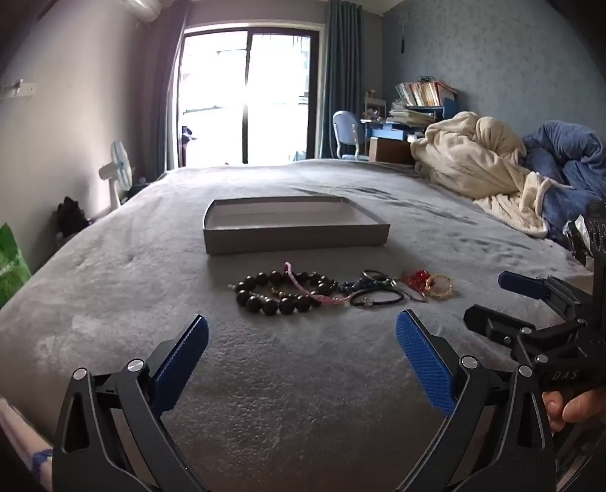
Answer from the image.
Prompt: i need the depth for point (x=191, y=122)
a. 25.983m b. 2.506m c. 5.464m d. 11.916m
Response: b. 2.506m

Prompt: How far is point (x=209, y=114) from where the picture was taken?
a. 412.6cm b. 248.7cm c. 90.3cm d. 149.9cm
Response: b. 248.7cm

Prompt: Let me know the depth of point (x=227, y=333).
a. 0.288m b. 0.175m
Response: b. 0.175m

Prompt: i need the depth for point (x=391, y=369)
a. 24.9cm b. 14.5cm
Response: b. 14.5cm

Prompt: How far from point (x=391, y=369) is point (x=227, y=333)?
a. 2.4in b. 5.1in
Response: b. 5.1in

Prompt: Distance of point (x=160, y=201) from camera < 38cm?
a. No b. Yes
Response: a. No

